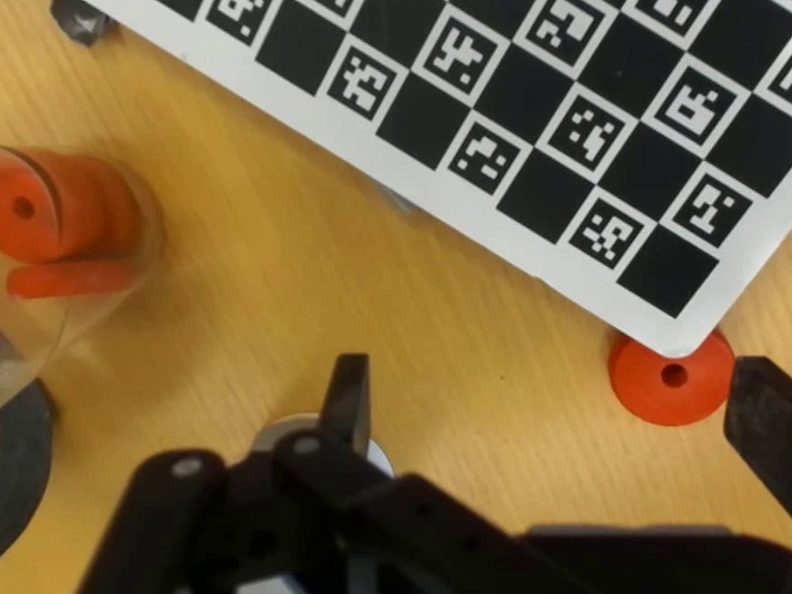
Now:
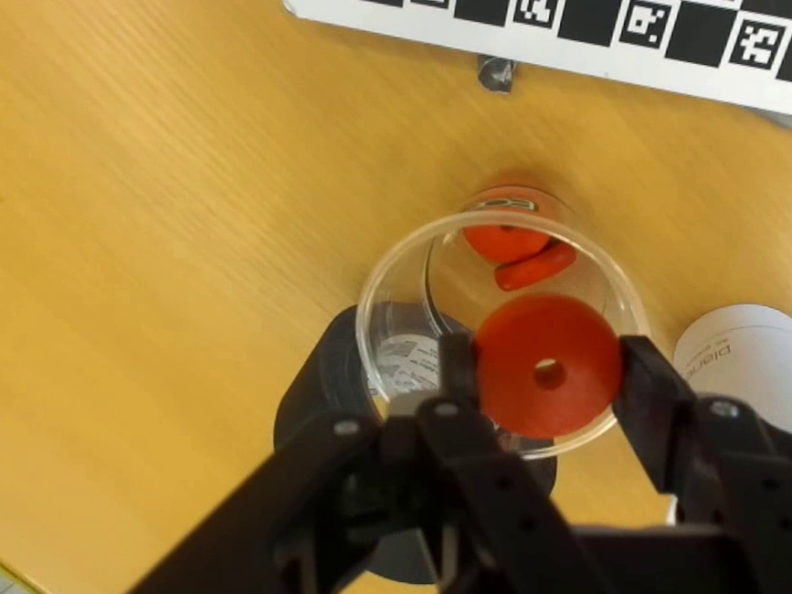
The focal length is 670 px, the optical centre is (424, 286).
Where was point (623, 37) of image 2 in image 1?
[211, 16]
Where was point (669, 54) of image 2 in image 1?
[260, 58]
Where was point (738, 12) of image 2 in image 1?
[346, 34]
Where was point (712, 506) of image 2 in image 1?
on the gripper
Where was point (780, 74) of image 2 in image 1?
[382, 130]
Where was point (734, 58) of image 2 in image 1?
[334, 91]
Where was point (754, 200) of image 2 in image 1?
[361, 290]
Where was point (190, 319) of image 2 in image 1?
out of view
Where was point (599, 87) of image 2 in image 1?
[208, 85]
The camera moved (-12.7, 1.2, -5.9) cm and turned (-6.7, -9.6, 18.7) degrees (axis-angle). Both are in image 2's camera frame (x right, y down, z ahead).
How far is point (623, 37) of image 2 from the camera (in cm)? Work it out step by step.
Match in image 1: (211, 16)
Lens distortion: small
Without the rotation = (211, 16) rotated by (6.7, 9.6, -18.7) degrees = (234, 4)
Disparity in x = 234 - 623 = -389 px
Pixels from centre = 234 - 424 = -190 px
Depth = (focal length * move right - pixels from centre * move ahead) / disparity = (670 * (-12.7) - (-190) * (-5.9)) / (-389) = (-8509 - 1121) / (-389) = -9630 / (-389) = 24.8 cm
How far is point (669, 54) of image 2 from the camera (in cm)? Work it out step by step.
Match in image 1: (260, 58)
Lens distortion: small
Without the rotation = (260, 58) rotated by (6.7, 9.6, -18.7) degrees = (292, 26)
Disparity in x = 292 - 669 = -377 px
Pixels from centre = 292 - 424 = -132 px
Depth = (focal length * move right - pixels from centre * move ahead) / disparity = (670 * (-12.7) - (-132) * (-5.9)) / (-377) = (-8509 - 778.8) / (-377) = -9287.8 / (-377) = 24.6 cm
